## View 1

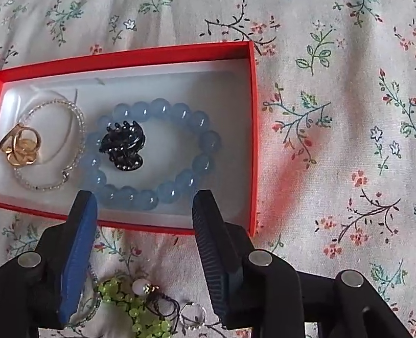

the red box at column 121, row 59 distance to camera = 166 mm.
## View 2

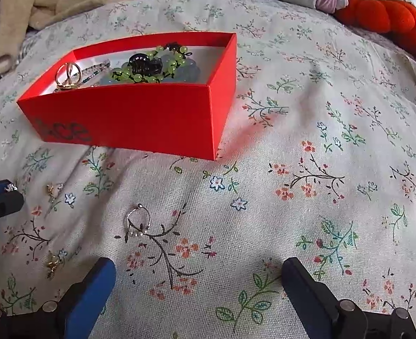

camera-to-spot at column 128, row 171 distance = 143 mm.
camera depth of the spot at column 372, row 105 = 202 mm.
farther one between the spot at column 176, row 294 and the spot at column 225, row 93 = The spot at column 225, row 93.
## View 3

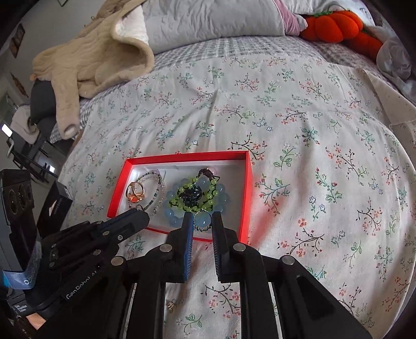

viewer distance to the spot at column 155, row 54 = 589 mm.
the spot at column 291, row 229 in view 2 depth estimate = 120 mm.
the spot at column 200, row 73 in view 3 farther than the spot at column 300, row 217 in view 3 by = 192 mm.
